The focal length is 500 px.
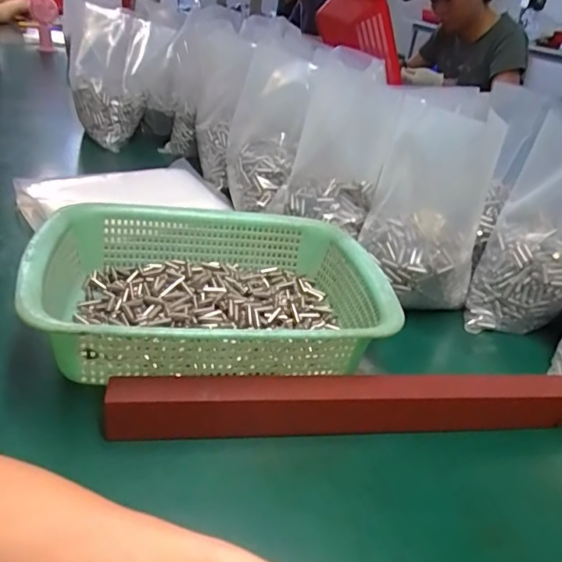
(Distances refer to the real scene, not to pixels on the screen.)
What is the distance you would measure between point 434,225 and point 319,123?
0.168 metres

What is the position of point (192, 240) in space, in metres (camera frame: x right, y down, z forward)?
(-0.093, -0.043, 0.525)

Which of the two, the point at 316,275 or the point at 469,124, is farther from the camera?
the point at 316,275

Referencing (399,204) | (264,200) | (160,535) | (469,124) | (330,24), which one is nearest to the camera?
(160,535)

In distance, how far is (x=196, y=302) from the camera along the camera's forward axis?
1.449 feet

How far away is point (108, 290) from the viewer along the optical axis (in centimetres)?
47.3

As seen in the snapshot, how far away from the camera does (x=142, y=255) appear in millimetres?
520

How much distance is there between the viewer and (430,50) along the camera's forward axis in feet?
4.897

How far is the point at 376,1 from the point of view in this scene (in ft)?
3.612

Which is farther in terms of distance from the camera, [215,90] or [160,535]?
[215,90]

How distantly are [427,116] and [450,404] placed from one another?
0.882 ft

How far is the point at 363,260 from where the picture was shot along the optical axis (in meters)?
0.477

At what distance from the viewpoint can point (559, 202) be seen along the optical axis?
471 millimetres

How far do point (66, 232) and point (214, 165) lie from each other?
1.133ft

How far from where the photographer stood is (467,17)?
1.324 metres

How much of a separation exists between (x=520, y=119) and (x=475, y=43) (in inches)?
38.60

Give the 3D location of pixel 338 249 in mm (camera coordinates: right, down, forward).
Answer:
(60, -33, 524)

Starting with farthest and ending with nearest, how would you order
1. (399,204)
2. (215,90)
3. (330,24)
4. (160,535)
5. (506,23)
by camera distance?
(506,23) → (330,24) → (215,90) → (399,204) → (160,535)

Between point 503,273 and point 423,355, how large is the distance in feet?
0.394

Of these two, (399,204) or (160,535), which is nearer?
(160,535)

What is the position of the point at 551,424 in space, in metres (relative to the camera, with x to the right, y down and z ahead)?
(0.227, 0.120, 0.422)

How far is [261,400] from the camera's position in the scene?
1.162 ft

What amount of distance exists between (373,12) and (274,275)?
846mm
